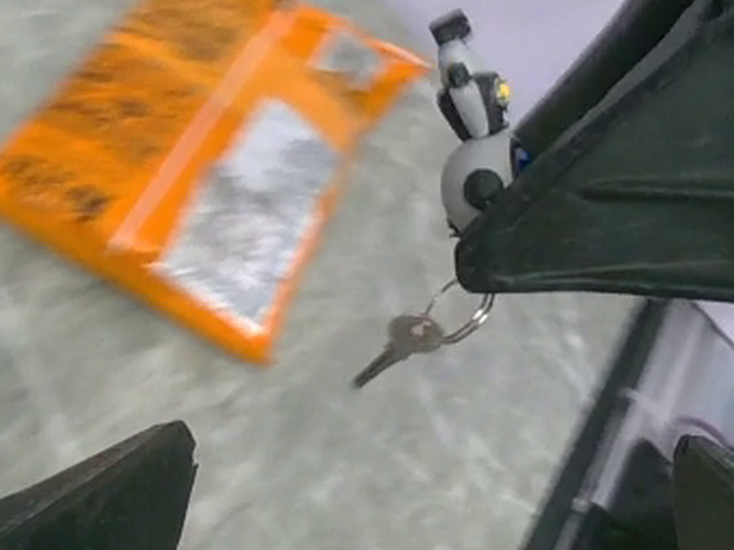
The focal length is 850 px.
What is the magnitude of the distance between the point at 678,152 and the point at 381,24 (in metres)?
0.547

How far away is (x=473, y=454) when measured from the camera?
21.57 inches

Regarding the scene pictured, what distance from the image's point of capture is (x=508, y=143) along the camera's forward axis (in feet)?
0.654

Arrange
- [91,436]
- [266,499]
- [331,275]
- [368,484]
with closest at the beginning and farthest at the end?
1. [91,436]
2. [266,499]
3. [368,484]
4. [331,275]

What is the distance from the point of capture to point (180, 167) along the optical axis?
0.481m

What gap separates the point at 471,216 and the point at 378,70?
0.417 metres

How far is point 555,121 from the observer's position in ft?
0.681

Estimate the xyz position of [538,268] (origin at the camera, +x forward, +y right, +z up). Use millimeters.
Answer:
(196, 40, 1)

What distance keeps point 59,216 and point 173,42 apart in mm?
144

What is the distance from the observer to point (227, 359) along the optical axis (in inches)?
18.94

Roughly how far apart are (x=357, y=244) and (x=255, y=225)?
9.7 cm

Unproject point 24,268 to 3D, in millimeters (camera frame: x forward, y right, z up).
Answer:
(443, -169, 2)

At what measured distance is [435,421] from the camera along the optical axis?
542 mm

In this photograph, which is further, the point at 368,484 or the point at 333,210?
the point at 333,210

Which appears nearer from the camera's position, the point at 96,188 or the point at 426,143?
the point at 96,188

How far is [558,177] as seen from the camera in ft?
0.614

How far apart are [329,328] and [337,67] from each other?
7.13 inches

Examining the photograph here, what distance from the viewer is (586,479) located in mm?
596

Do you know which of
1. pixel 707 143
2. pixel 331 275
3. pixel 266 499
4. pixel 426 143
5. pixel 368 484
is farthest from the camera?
pixel 426 143

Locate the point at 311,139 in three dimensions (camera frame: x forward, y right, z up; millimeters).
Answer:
(540, -32, 83)

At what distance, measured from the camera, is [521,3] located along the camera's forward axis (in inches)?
27.34

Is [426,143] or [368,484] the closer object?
[368,484]

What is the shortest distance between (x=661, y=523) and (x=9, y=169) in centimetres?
44.5
